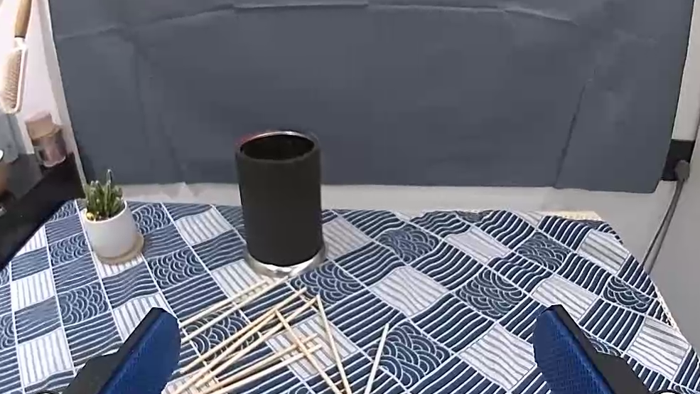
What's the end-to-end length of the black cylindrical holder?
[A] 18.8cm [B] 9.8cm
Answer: A
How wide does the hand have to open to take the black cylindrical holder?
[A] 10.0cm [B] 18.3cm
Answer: A
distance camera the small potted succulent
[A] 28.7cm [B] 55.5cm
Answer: B
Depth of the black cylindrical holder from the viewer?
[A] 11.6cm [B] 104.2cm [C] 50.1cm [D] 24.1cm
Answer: C
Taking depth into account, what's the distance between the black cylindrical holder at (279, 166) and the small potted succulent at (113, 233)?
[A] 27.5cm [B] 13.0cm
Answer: A
